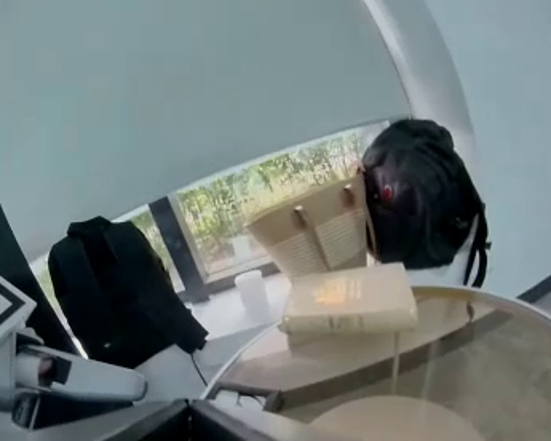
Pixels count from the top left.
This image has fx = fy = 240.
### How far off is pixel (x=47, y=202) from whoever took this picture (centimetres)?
57.2 cm

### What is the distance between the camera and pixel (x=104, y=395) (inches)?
4.9 in

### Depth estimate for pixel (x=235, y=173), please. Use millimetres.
884 mm

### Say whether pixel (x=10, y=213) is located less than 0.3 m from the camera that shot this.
no

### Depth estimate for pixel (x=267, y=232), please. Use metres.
0.612 m

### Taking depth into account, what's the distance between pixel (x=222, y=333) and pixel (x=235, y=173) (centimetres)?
56.0 cm

